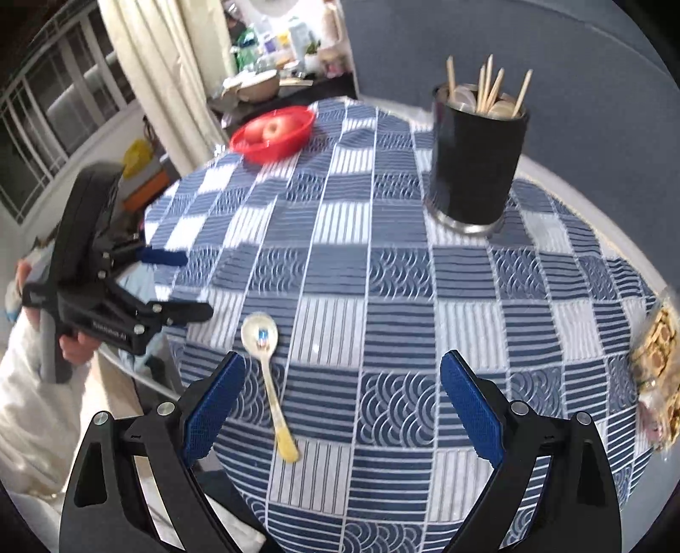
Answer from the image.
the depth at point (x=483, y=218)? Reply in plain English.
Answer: It's 0.275 m away.
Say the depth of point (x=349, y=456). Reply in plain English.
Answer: Close to 0.197 m.
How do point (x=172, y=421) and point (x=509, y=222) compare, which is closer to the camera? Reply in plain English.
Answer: Point (x=172, y=421).
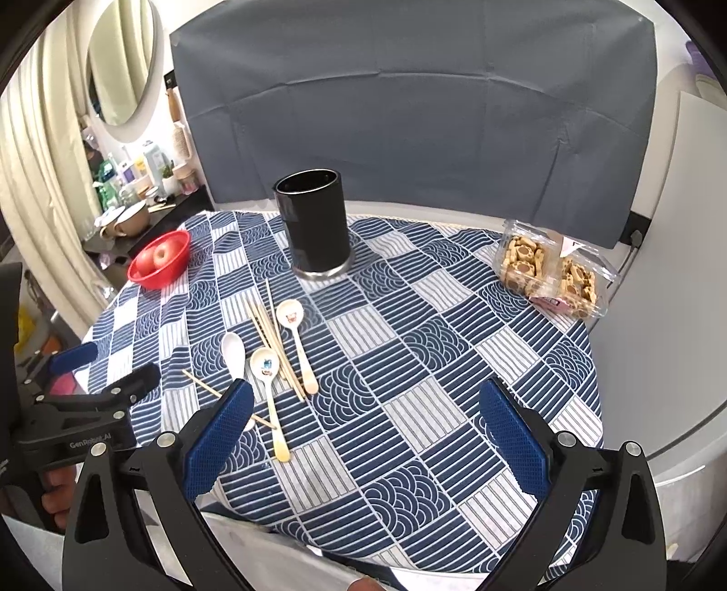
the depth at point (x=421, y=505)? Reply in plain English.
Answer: It's 0.228 m away.
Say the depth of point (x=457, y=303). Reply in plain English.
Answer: Close to 0.414 m.
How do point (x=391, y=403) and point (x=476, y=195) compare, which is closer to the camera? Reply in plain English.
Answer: Point (x=391, y=403).
